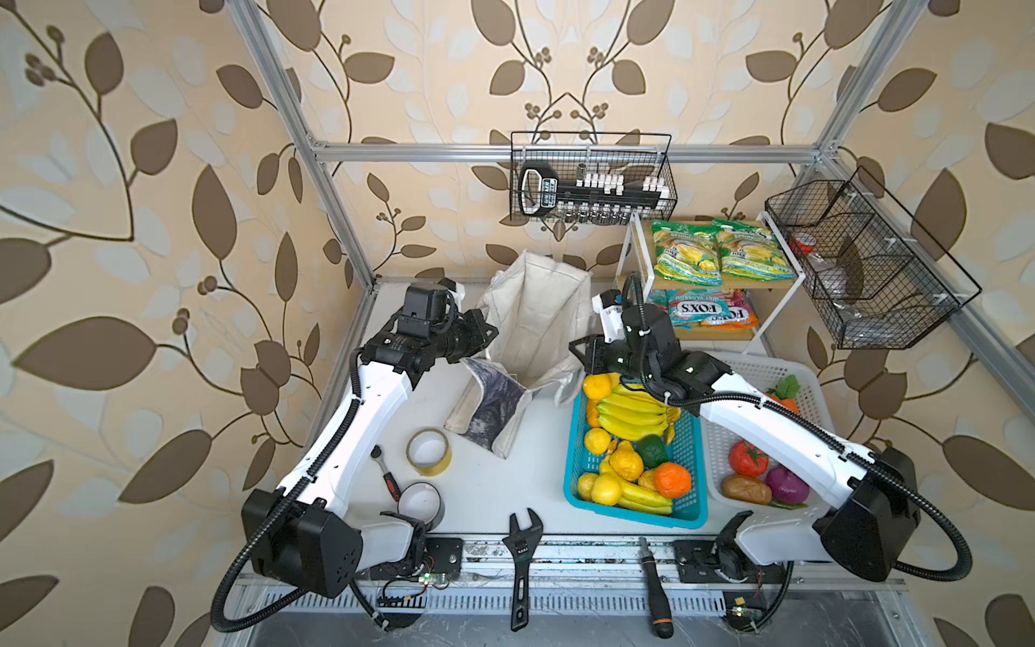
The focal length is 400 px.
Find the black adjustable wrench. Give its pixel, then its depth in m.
(519, 541), 0.768 m
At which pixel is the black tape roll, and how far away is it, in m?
(428, 528), 0.795 m
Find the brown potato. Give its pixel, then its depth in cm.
(742, 487), 78.7 cm
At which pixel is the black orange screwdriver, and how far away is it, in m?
(661, 610), 0.687 m
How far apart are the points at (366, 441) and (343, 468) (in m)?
0.038
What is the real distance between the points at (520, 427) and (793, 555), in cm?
54.3
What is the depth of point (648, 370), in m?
0.586
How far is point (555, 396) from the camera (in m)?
0.728
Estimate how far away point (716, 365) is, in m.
0.560
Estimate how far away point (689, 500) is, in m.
0.765
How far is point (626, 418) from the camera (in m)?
0.893
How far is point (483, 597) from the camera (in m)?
0.721
